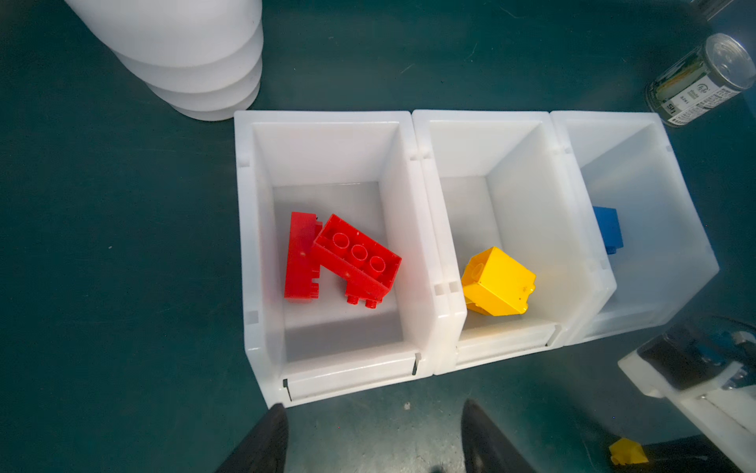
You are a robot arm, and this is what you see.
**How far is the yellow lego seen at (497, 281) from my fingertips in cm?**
I estimate 13.6cm.

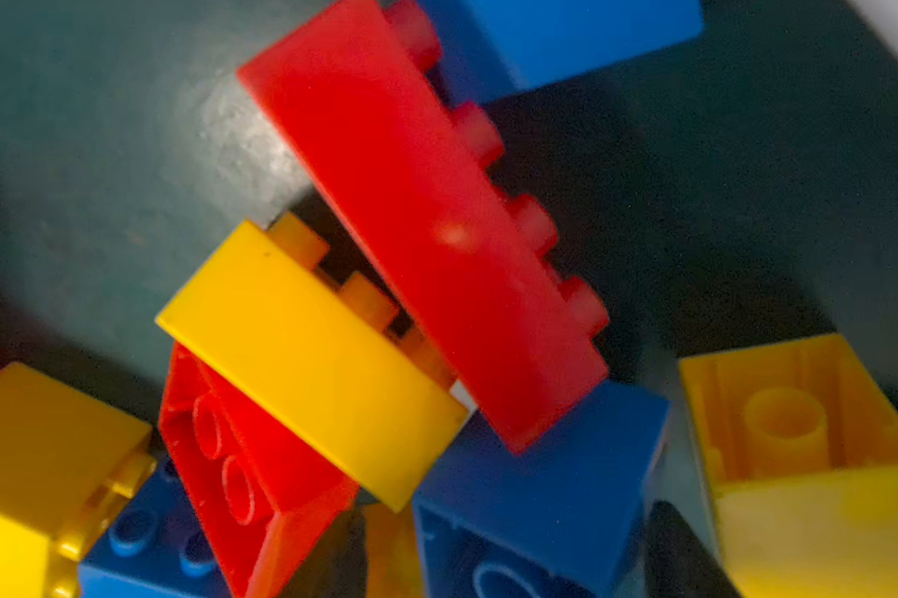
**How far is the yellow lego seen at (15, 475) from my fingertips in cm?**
I estimate 10.4cm.

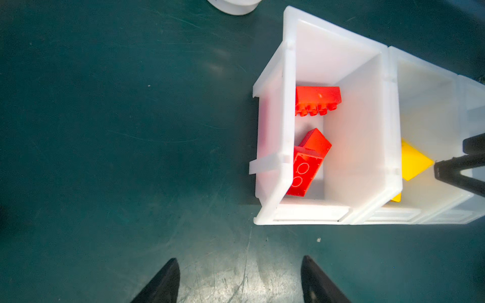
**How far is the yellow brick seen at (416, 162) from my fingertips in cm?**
I estimate 25.1cm.

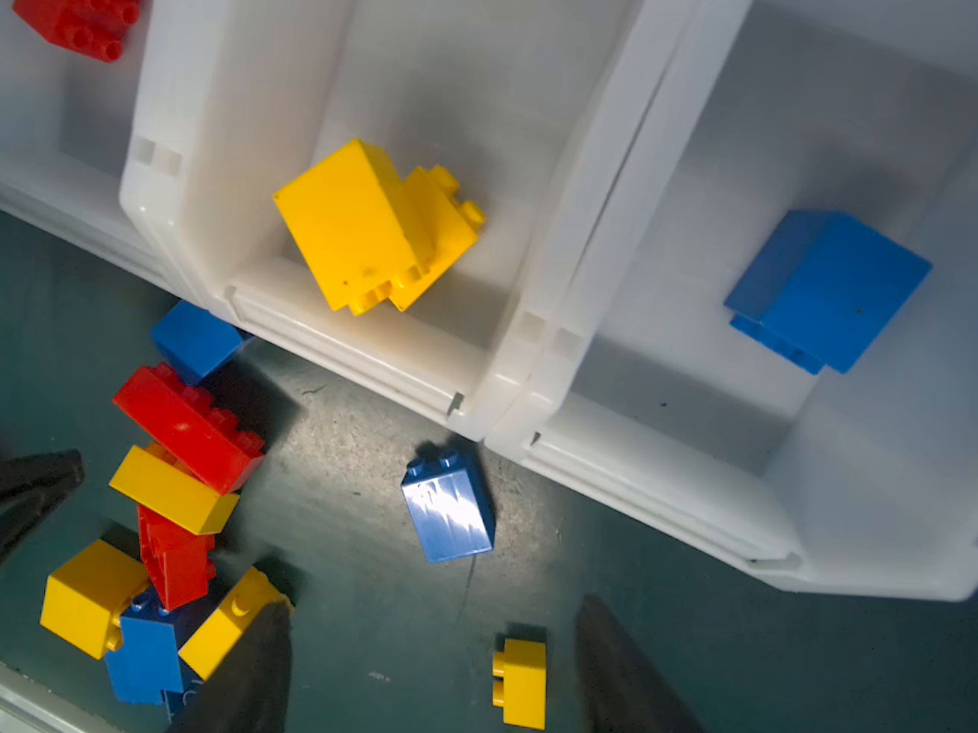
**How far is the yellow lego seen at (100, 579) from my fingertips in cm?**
I estimate 25.1cm.

